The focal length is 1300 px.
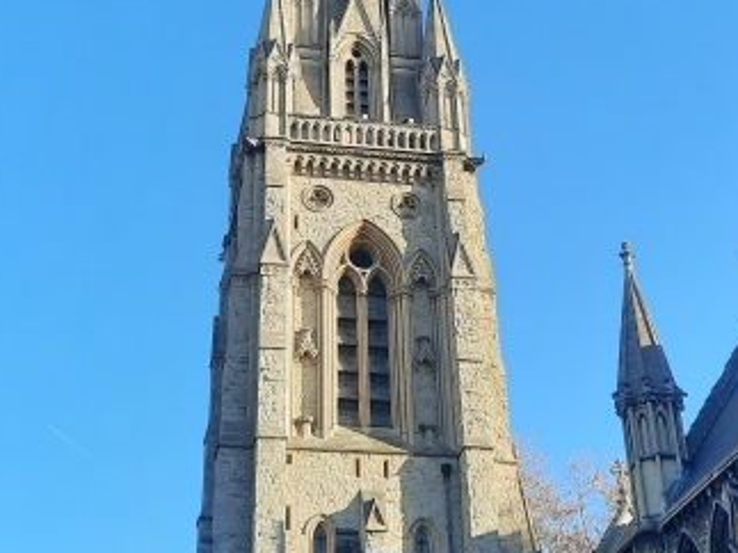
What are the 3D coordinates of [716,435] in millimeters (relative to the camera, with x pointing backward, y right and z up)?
(-32072, 8414, -3803)

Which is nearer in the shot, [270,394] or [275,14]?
[270,394]

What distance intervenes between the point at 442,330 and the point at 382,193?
4.80 m

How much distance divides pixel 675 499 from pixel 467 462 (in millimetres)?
5752

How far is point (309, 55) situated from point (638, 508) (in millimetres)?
18719

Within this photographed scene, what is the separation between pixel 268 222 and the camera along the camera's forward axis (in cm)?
3760

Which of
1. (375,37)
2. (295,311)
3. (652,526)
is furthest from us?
(375,37)

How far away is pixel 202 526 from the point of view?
3587 cm

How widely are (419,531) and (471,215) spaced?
1000cm

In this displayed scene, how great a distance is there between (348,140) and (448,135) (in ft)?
10.7

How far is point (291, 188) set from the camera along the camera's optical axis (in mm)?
38855

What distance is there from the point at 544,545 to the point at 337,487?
13.8 meters

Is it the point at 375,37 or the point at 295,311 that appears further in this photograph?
the point at 375,37

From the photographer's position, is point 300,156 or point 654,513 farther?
point 300,156

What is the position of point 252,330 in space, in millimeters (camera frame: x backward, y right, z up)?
(-36778, -3259, -1465)

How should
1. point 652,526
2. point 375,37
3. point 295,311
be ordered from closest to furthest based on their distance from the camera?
point 652,526 < point 295,311 < point 375,37

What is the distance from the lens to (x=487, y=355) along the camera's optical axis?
37256 mm

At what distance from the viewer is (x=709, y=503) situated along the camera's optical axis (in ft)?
94.5

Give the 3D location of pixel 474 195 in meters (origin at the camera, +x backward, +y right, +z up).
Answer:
(-40.31, 3.26, 2.54)

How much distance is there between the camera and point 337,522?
33881 mm

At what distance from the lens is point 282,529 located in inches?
1309

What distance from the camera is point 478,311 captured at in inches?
1491

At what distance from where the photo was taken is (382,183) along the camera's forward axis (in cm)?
4000
